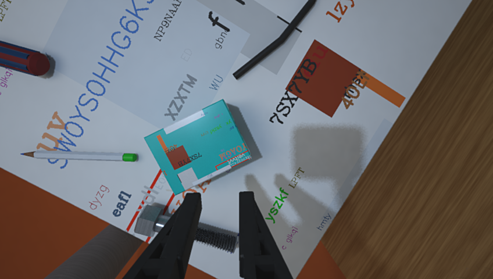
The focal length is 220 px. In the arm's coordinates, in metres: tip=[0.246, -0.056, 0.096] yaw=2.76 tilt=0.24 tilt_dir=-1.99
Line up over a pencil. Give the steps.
Pencil: pixel (82, 156)
Spot straight below the gripper: (227, 168)
Gap right in the image ≈ -0.135 m
Gap up in the image ≈ 0.007 m
Image right, in the arm's axes = (cos(yaw), sin(yaw)) = (cos(2.76), sin(2.76)) = (-0.928, 0.372)
Image up, in the arm's axes = (-sin(yaw), cos(yaw)) = (-0.372, -0.928)
Move = gap right · image right + gap up · image up = -0.135 · (-0.928, 0.372) + 0.007 · (-0.372, -0.928) = (0.123, -0.057) m
Target = tip + move = (0.246, -0.056) + (0.123, -0.057) = (0.369, -0.113) m
Length of the move = √(0.123² + (-0.057)²) = 0.136 m
Lined up before the move (within 0.02 m)? 0.136 ≥ 0.02, so no
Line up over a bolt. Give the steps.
Bolt: pixel (156, 221)
Spot straight below the gripper: (227, 168)
Gap right in the image ≈ -0.067 m
Gap up in the image ≈ -0.052 m
Image right, in the arm's axes = (cos(yaw), sin(yaw)) = (cos(2.76), sin(2.76)) = (-0.928, 0.372)
Image up, in the arm's axes = (-sin(yaw), cos(yaw)) = (-0.372, -0.928)
Move = gap right · image right + gap up · image up = -0.067 · (-0.928, 0.372) + (-0.052) · (-0.372, -0.928) = (0.082, 0.023) m
Target = tip + move = (0.246, -0.056) + (0.082, 0.023) = (0.328, -0.033) m
Length of the move = √(0.082² + 0.023²) = 0.085 m
Lined up before the move (within 0.02 m)? 0.085 ≥ 0.02, so no
